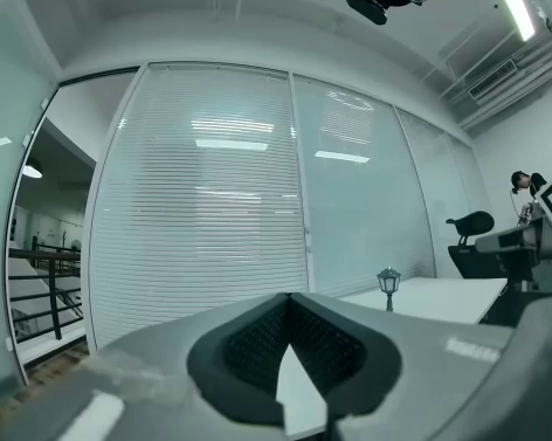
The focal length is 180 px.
So which is further, the spot at (190, 277) or the spot at (324, 96)? the spot at (324, 96)
Now find how far the spot at (271, 119) is from the spot at (372, 63). Answer in millimeters. around 1514 mm
Let me know the depth of the spot at (372, 63). Answer in millimeters. around 1292 mm
What's nearer the camera in this picture, the spot at (436, 239) or the spot at (160, 90)? the spot at (160, 90)
At what distance from the camera does the spot at (297, 269) appear? Answer in millimeters. around 847 mm
what's the real distance the spot at (297, 269) to the spot at (436, 239)
Answer in millimeters. around 1191 mm
